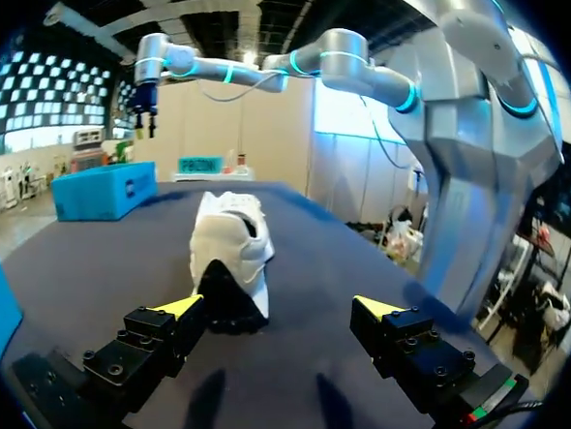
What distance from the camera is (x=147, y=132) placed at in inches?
84.66

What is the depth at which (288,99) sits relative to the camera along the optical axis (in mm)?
2083

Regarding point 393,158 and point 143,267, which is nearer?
point 143,267

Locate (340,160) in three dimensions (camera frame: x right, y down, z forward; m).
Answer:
(0.661, -0.656, 2.355)

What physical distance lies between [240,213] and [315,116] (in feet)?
6.652

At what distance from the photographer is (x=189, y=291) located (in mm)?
238

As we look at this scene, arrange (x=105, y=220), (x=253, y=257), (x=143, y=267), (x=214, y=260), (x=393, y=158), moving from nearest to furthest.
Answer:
(x=214, y=260) → (x=253, y=257) → (x=143, y=267) → (x=105, y=220) → (x=393, y=158)

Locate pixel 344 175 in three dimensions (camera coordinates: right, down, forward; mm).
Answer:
(723, -480, 2427)

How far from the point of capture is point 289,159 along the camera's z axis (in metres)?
2.302

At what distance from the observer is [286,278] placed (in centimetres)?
29.7

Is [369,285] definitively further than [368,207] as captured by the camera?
No

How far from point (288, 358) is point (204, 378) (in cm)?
8.2

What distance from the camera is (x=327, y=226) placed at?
53.1 centimetres

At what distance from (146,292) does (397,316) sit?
28.4 cm

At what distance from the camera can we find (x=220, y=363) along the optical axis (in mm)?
145

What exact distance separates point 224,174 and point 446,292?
5.964ft

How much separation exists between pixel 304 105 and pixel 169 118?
170.4 centimetres

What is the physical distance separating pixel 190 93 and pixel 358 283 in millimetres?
2741

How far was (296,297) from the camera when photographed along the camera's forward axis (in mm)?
255

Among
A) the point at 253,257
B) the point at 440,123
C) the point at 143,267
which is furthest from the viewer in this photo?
the point at 440,123

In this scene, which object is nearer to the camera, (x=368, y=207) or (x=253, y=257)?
(x=253, y=257)

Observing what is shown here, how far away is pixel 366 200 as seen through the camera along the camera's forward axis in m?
2.585

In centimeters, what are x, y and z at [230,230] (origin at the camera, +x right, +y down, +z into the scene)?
(-4.7, 1.4, 17.2)
